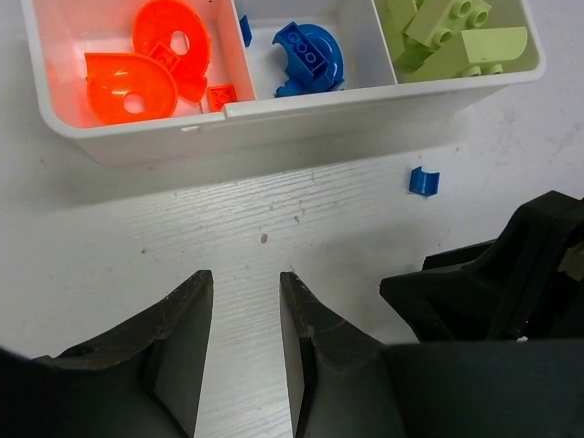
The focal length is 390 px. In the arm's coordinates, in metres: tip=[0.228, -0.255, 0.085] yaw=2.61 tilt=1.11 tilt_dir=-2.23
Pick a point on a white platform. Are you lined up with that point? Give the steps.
White platform: at (49, 229)
Where the gripper would land, going straight down: (223, 293)
Gap right in the picture: about -0.095 m
Gap up in the picture: about 0.033 m
Picture right, in the arm's axes = (cos(yaw), sin(yaw)) = (cos(2.61), sin(2.61)) = (-0.862, 0.507)
Picture up, in the arm's axes = (-sin(yaw), cos(yaw)) = (-0.507, -0.862)
Move = gap right * picture right + gap up * picture up = -0.095 * (-0.862, 0.507) + 0.033 * (-0.507, -0.862) = (0.065, -0.077) m
Goal = tip + move = (0.228, -0.255) + (0.065, -0.077) = (0.293, -0.332) m
Distance to move = sqrt(0.065^2 + (-0.077)^2) = 0.101 m
Lined up (within 0.02 m)? 0.101 >= 0.02, so no
